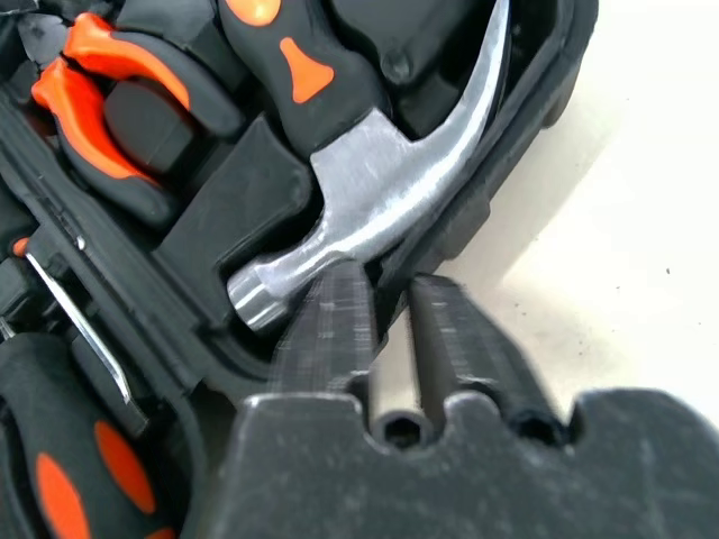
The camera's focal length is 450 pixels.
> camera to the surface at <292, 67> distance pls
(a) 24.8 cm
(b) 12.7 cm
(b) 12.7 cm
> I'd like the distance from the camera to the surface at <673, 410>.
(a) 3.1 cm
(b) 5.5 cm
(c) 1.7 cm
(b) 5.5 cm
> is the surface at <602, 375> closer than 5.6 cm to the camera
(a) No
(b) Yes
(a) No
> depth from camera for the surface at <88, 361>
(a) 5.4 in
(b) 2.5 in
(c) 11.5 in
(a) 5.4 in
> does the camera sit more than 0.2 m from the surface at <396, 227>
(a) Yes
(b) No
(b) No
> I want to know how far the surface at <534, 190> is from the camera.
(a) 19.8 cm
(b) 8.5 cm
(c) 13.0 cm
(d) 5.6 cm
(c) 13.0 cm
